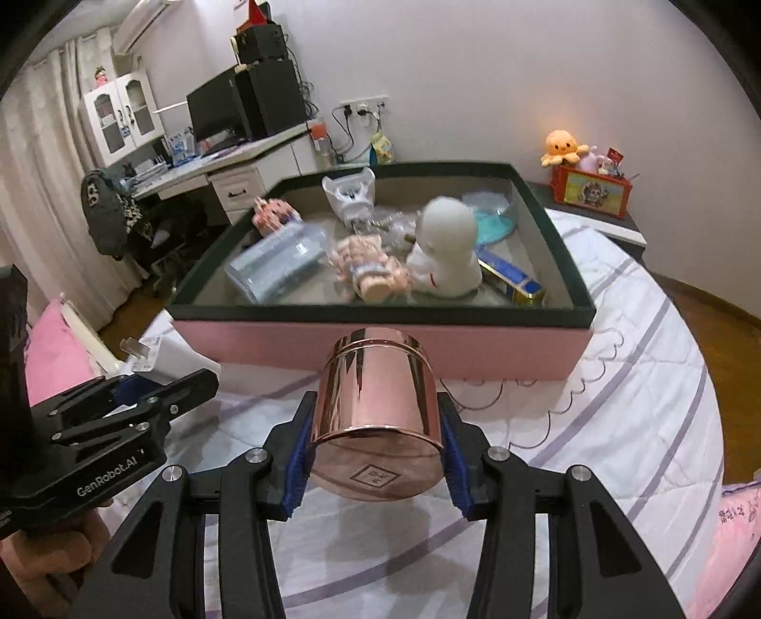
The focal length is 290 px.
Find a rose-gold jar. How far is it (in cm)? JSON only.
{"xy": [376, 431], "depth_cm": 7.6}
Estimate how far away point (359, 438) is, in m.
0.077
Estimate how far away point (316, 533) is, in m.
0.119
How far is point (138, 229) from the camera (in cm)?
121.9
